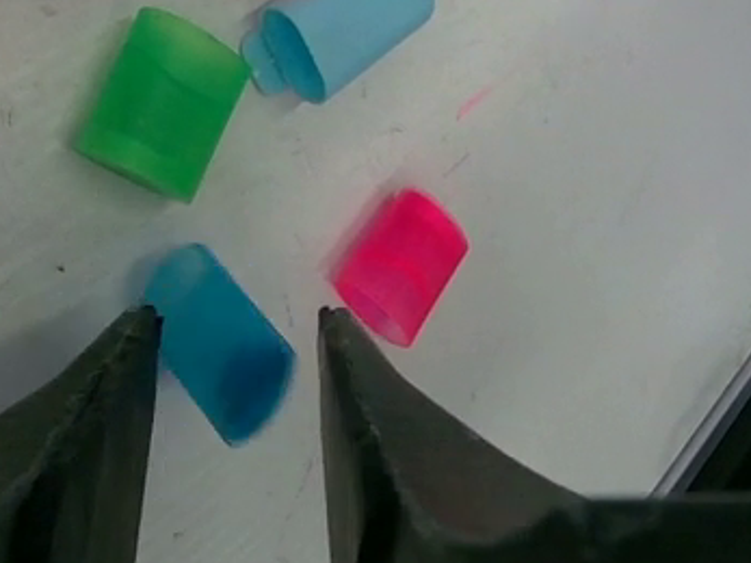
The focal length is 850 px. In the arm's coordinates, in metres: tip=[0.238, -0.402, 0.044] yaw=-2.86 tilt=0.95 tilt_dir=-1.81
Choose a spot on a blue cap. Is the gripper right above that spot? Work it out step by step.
Blue cap: at (224, 349)
Spot straight below the gripper: (234, 320)
Gap right in the picture ~ -0.002 m
Gap up in the picture ~ -0.006 m
Picture right, in the arm's axes = (cos(yaw), sin(yaw)) = (cos(-2.86), sin(-2.86)) = (-0.961, -0.278)
Picture up, in the arm's axes = (-sin(yaw), cos(yaw)) = (0.278, -0.961)
Move = gap right * picture right + gap up * picture up = -0.002 * (-0.961, -0.278) + (-0.006) * (0.278, -0.961) = (0.000, 0.006) m
Target = tip + move = (0.238, -0.402) + (0.000, 0.006) = (0.238, -0.396) m
Distance to move = sqrt(0.000**2 + 0.006**2) = 0.006 m
Lined up (within 0.02 m)? 0.006 < 0.02, so yes
